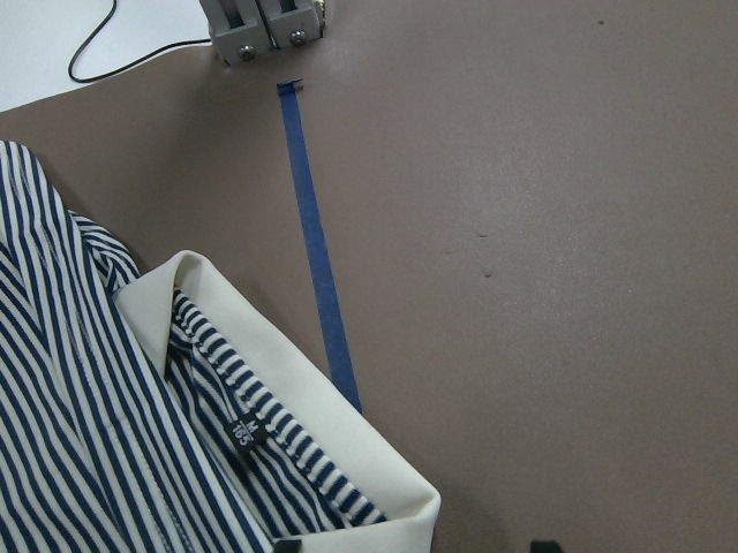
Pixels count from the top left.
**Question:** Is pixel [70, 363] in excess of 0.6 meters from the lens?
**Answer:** No.

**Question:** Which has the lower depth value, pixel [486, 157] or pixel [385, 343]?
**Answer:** Pixel [385, 343].

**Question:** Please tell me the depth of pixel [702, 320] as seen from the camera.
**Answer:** Approx. 0.216 meters.

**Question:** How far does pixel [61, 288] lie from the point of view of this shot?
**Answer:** Approx. 0.264 meters.

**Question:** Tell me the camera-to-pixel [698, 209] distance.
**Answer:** Approx. 0.241 meters.

